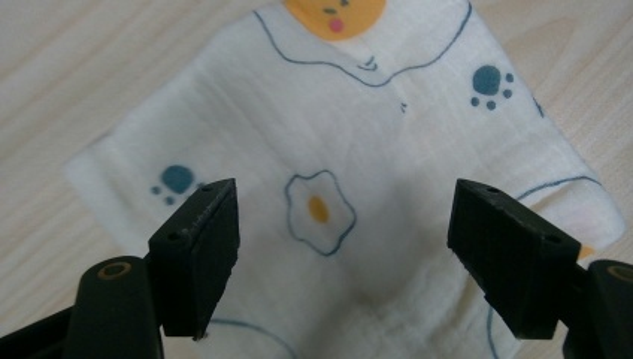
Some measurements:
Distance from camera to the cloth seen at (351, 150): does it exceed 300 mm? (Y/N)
N.
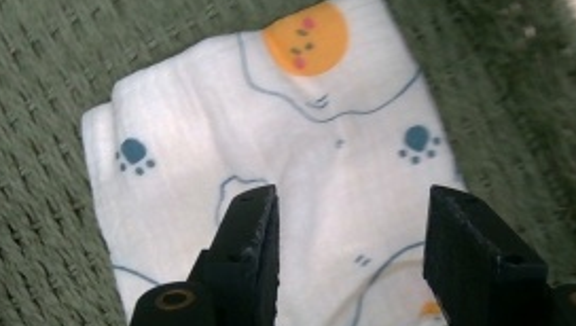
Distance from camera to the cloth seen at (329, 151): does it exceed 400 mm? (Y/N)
N.
